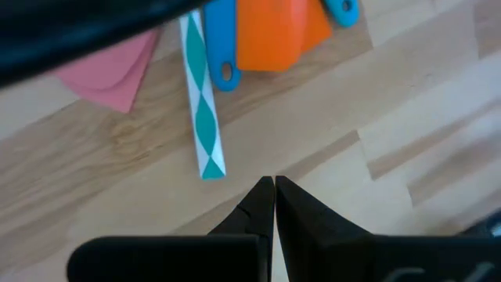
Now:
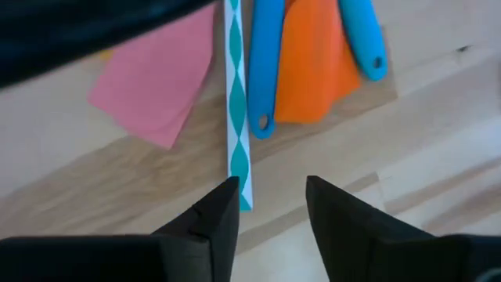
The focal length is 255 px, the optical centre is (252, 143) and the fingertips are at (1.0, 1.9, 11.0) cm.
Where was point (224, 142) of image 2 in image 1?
[187, 102]
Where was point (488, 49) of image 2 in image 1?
out of view
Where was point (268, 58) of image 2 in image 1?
out of view
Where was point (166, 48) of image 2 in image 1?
out of view
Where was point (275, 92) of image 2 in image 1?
[235, 36]
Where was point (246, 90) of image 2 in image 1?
[205, 39]
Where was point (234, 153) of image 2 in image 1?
[198, 112]
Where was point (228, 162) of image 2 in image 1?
[193, 123]
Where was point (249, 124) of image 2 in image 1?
[211, 76]
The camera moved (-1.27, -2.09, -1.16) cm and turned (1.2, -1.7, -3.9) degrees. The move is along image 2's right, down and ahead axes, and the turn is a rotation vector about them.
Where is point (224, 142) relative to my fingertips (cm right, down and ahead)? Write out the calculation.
Match in image 1: (187, 102)
Lens distortion: small
Without the rotation = (187, 102) rotated by (-1.2, 1.7, 3.9) degrees = (198, 104)
Shift in y = 104 - 142 = -38 px
Pixels from centre = 104 - 143 = -39 px
Depth = (focal length * move down - pixels from centre * move ahead) / shift = (255 * (-2.09) - (-39) * (-1.16)) / (-38) = (-532.95 - 45.24) / (-38) = -578.19 / (-38) = 15.2 cm
Right of the camera = (x - centre x) * depth / focal length = (224 - 252) * 15.2 / 255 = -1.7 cm
Down from the camera = (y - centre y) * depth / focal length = (142 - 143) * 15.2 / 255 = -0.1 cm
From the fingertips = (right, down, depth) - fingertips = (-1.7, -0.1, 15.2) - (1.0, 1.9, 11.0) = (-2.7, -2.0, 4.2) cm
Between the fingers? no
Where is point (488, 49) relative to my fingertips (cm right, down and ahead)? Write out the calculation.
Match in image 1: out of view, so can't triangulate
Estimated depth ~ 16.7 cm
Right of the camera ~ 15.7 cm
Down from the camera ~ -6.2 cm
From the fingertips = (right, down, depth) - fingertips = (15.7, -6.2, 16.7) - (1.0, 1.9, 11.0) = (14.7, -8.1, 5.7) cm
Between the fingers? no
